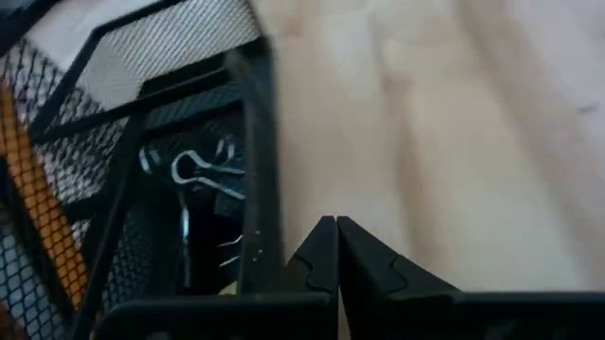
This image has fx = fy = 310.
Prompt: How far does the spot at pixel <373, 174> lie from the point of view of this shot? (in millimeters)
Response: 132 mm

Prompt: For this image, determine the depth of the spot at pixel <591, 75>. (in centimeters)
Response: 12.7 cm

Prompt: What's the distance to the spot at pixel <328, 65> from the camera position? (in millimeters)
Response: 185 mm

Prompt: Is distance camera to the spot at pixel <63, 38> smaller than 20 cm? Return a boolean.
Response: False

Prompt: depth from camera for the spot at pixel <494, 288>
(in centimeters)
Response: 9.4 cm

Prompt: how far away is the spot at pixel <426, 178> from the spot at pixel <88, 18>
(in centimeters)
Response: 48.2 cm

